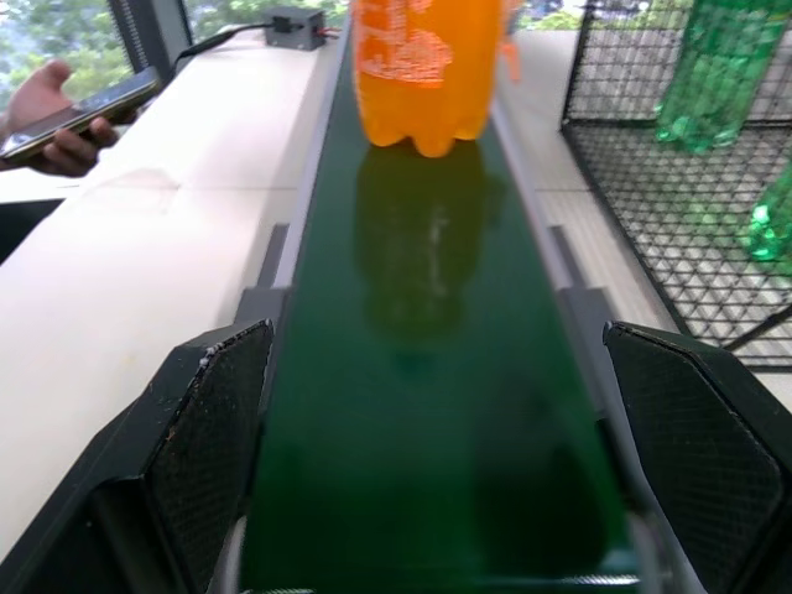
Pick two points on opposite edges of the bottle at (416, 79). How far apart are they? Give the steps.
Real size: about 5.9 cm
Edges: (354, 79), (493, 79)
Size in the image = 493 - 354 = 139 px
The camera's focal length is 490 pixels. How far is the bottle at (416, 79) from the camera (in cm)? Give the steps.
Depth = focal length * real size / size in the image = 490 * 5.9 / 139 = 20.8 cm
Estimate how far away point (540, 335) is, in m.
0.14
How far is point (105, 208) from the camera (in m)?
0.32
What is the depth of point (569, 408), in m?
0.12
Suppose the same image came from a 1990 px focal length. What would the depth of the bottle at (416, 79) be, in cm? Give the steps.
Depth = focal length * real size / size in the image = 1990 * 5.9 / 139 = 84.5 cm
